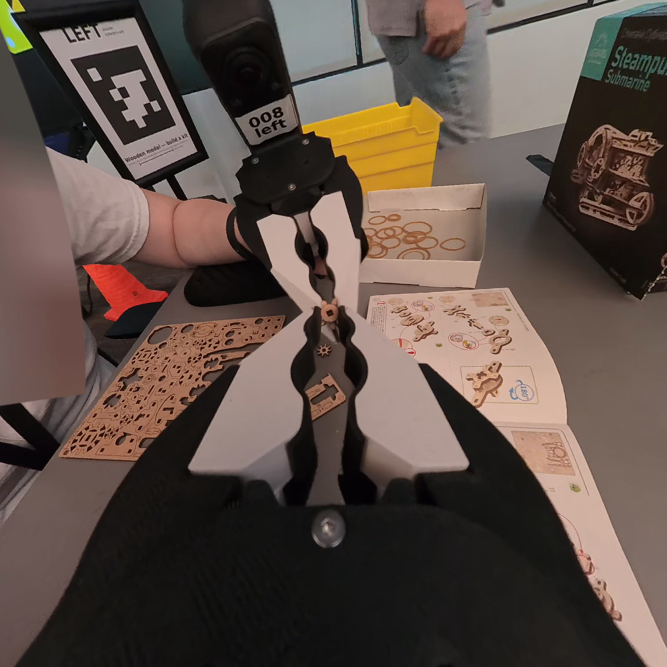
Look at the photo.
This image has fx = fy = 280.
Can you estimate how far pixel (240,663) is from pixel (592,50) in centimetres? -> Around 46.1 cm.
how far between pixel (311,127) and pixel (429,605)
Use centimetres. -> Around 67.7 cm.
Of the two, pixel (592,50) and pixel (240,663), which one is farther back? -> Pixel (592,50).
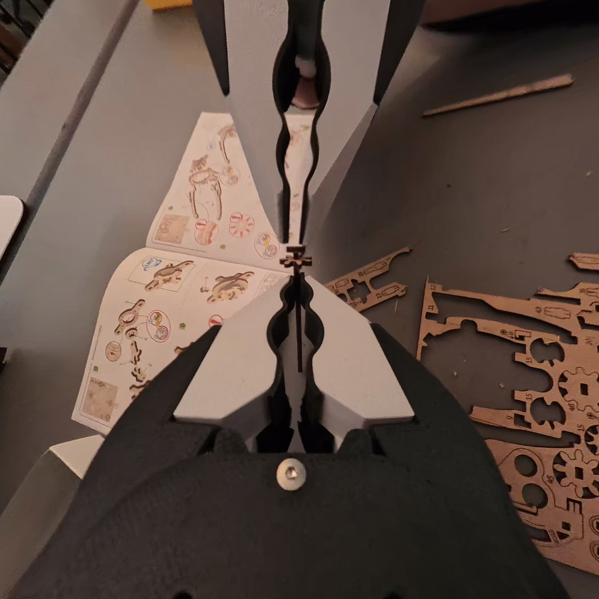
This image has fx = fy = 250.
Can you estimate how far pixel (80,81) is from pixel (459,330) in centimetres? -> Around 50.7 cm.
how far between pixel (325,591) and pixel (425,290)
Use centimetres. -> Around 15.6 cm.
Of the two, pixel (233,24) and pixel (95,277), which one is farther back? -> Pixel (95,277).
